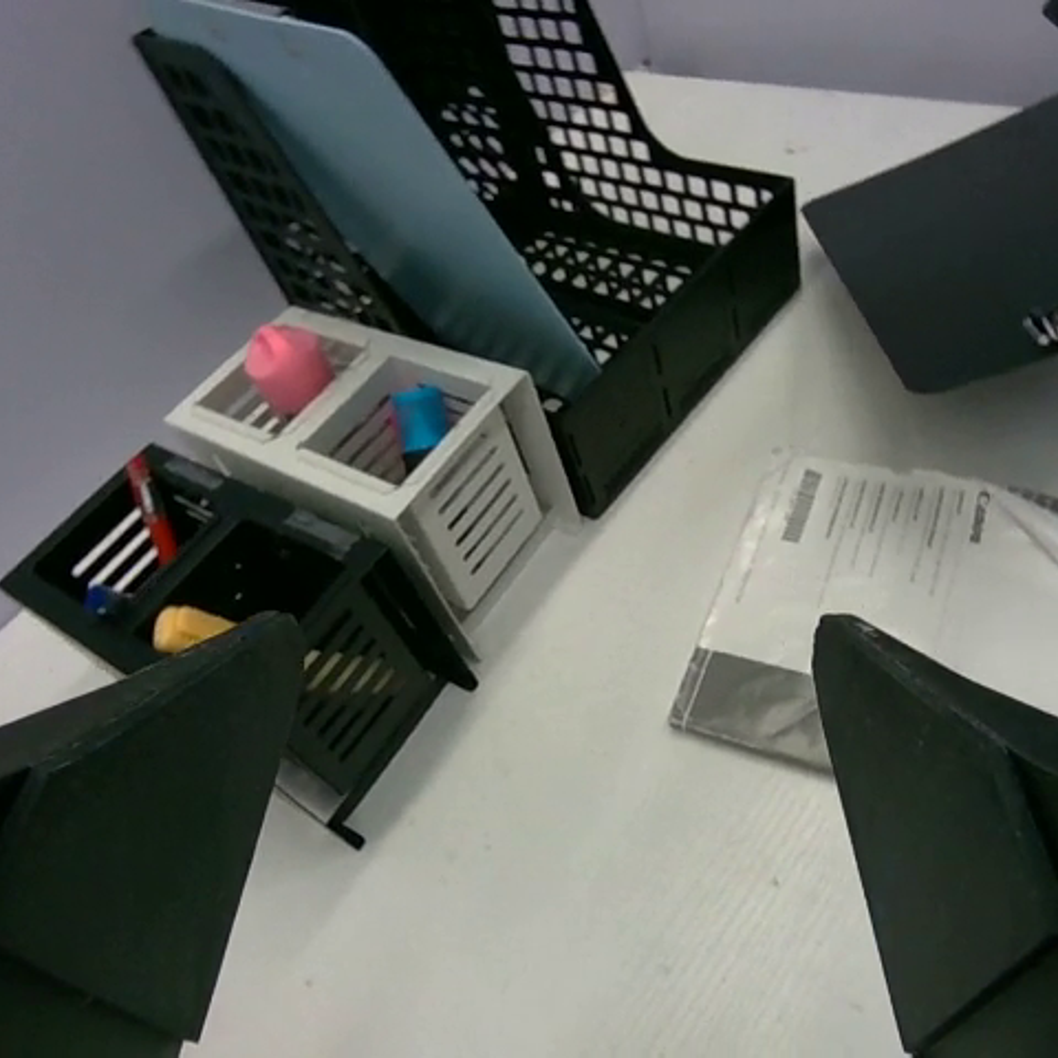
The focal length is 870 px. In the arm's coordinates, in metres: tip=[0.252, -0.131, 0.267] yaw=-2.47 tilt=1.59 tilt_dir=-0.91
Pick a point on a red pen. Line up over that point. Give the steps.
Red pen: at (153, 512)
Where the gripper would land: (732, 997)
Gap right in the image ≈ -0.266 m
Gap up in the image ≈ 0.219 m
Image right, in the arm's axes = (cos(yaw), sin(yaw)) = (cos(-2.47), sin(-2.47)) = (-0.783, -0.622)
Image up, in the arm's axes = (-sin(yaw), cos(yaw)) = (0.622, -0.783)
Move = gap right × image right + gap up × image up = -0.266 × (-0.783, -0.622) + 0.219 × (0.622, -0.783) = (0.344, -0.006) m
Goal = tip + move = (0.252, -0.131) + (0.344, -0.006) = (0.596, -0.137) m
Distance to move = √(0.344² + (-0.006)²) = 0.344 m
Lined up before moving (within 0.02 m)? 0.344 ≥ 0.02, so no
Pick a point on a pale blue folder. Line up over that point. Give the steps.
Pale blue folder: at (353, 137)
Where the gripper would land: (732, 997)
Gap right in the image ≈ -0.112 m
Gap up in the image ≈ 0.312 m
Image right, in the arm's axes = (cos(yaw), sin(yaw)) = (cos(-2.47), sin(-2.47)) = (-0.783, -0.622)
Image up, in the arm's axes = (-sin(yaw), cos(yaw)) = (0.622, -0.783)
Move = gap right × image right + gap up × image up = -0.112 × (-0.783, -0.622) + 0.312 × (0.622, -0.783) = (0.282, -0.175) m
Goal = tip + move = (0.252, -0.131) + (0.282, -0.175) = (0.534, -0.306) m
Distance to move = √(0.282² + (-0.175)²) = 0.332 m
Lined up before moving (within 0.02 m)? 0.332 ≥ 0.02, so no
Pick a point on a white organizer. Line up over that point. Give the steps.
White organizer: at (457, 516)
Where the gripper would land: (732, 997)
Gap right in the image ≈ -0.108 m
Gap up in the image ≈ 0.213 m
Image right, in the arm's axes = (cos(yaw), sin(yaw)) = (cos(-2.47), sin(-2.47)) = (-0.783, -0.622)
Image up, in the arm's axes = (-sin(yaw), cos(yaw)) = (0.622, -0.783)
Move = gap right × image right + gap up × image up = -0.108 × (-0.783, -0.622) + 0.213 × (0.622, -0.783) = (0.217, -0.100) m
Goal = tip + move = (0.252, -0.131) + (0.217, -0.100) = (0.469, -0.231) m
Distance to move = √(0.217² + (-0.100)²) = 0.239 m
Lined up before moving (within 0.02 m)? 0.239 ≥ 0.02, so no
